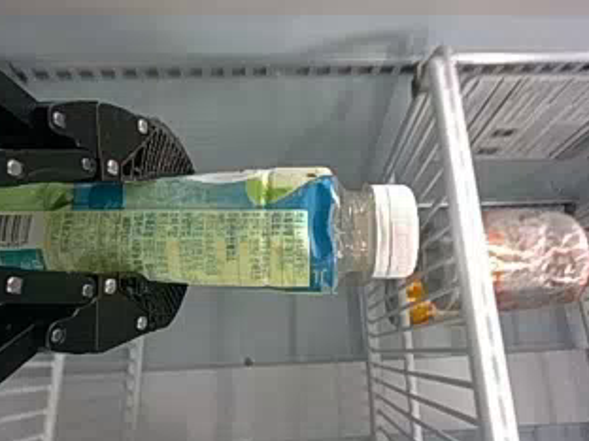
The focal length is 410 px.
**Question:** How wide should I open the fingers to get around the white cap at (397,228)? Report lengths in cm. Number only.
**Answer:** 1.6

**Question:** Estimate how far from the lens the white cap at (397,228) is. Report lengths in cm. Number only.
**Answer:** 14.2

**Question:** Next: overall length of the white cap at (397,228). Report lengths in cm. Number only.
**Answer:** 3.3

